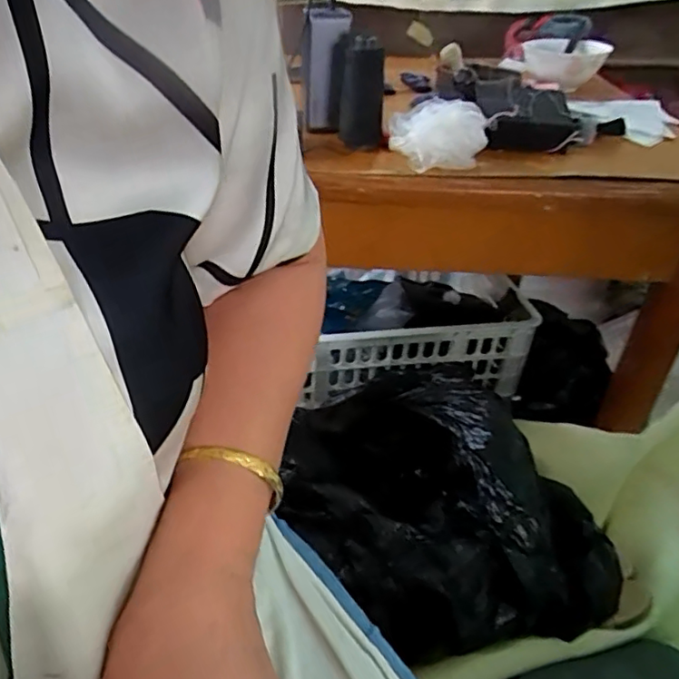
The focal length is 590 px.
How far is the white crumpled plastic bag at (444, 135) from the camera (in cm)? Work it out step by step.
Edges: (388, 138), (487, 138)
Real size ≈ 10.6 cm
Size in the image = 487 - 388 = 99 px
Depth = focal length × real size / size in the image = 590 × 10.6 / 99 = 63.2 cm
